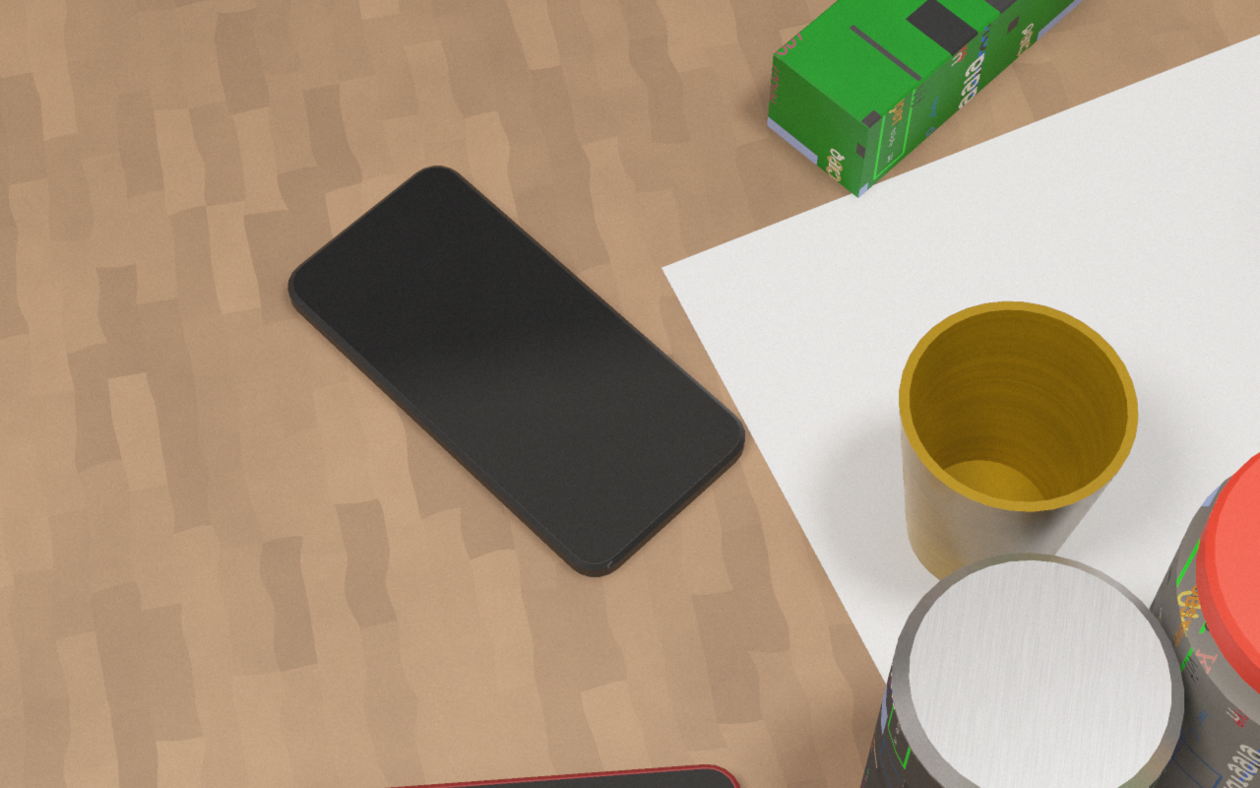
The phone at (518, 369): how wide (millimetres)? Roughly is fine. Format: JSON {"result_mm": 73}
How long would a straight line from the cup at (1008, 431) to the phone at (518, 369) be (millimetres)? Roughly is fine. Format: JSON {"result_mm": 156}
